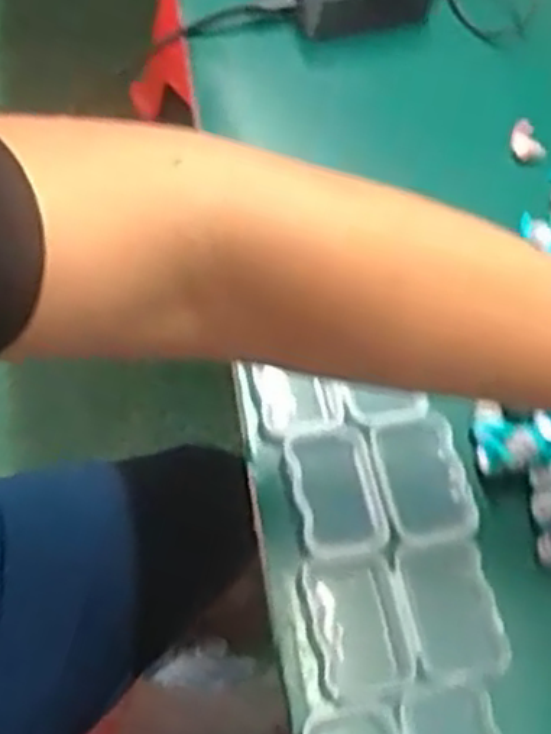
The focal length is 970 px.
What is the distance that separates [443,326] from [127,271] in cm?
10.0

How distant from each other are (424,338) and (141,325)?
8.8 cm

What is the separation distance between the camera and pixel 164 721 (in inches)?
29.11

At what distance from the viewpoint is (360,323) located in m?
0.302

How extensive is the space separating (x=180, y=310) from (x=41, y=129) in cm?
6.7

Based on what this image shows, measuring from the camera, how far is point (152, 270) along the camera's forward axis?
0.907ft

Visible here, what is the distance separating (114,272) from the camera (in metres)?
0.272

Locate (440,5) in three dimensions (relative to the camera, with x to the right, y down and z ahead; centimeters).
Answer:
(9.5, -21.2, 56.7)

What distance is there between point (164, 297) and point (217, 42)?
306mm

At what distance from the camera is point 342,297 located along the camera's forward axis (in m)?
0.298

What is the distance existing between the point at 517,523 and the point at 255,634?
67.6 centimetres

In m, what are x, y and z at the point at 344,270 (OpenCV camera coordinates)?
(0.020, -0.030, 0.294)

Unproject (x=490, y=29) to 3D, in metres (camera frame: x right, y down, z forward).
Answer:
(0.124, -0.196, 0.567)

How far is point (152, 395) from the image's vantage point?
45.95 inches

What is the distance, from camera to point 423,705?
0.388m

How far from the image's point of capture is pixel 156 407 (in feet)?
3.842

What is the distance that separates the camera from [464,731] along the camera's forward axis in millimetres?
385
